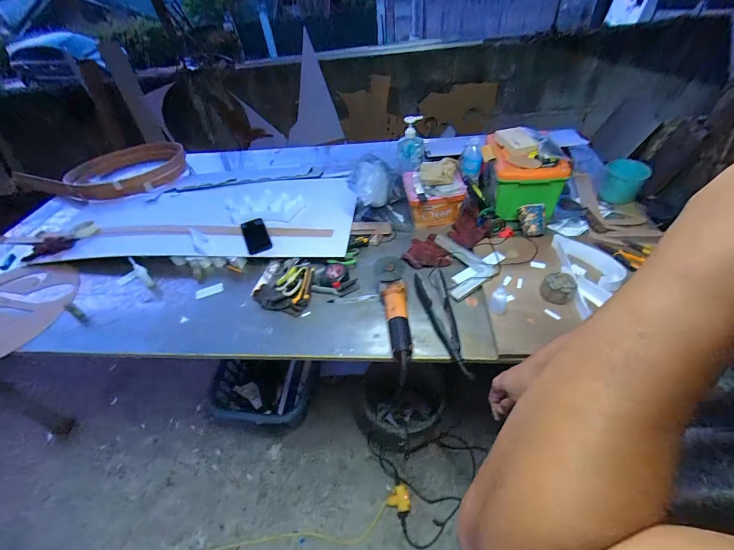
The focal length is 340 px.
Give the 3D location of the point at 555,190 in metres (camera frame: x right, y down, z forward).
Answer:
(0.574, -0.256, 1.028)

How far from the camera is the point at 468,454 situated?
4.351 ft

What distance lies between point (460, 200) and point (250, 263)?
704 mm

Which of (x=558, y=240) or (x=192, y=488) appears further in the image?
(x=192, y=488)

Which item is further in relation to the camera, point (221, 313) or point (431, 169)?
point (431, 169)

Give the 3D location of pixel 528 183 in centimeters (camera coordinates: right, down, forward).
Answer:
(49.2, -27.9, 103.2)

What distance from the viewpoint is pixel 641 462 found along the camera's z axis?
158mm

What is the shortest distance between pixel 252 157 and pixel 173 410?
1.281 meters

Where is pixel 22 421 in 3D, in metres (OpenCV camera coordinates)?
(-1.456, 0.622, 1.430)

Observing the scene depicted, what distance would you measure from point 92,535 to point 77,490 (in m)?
0.208

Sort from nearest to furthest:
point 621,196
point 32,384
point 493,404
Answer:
point 493,404
point 621,196
point 32,384

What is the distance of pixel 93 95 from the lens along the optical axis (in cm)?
201.4

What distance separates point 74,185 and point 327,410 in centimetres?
145.0

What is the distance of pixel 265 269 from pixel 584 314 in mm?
917

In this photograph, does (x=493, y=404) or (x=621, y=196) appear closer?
(x=493, y=404)

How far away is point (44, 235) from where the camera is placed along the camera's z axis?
1272 millimetres

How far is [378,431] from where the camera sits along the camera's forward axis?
4.546 ft

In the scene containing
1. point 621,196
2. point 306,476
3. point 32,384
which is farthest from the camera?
point 32,384

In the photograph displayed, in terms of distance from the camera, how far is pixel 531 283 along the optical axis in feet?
2.997

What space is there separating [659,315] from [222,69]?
232.3 centimetres

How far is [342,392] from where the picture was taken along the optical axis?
148.7 centimetres

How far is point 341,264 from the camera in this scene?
1.011m

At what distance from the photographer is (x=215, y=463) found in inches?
53.91
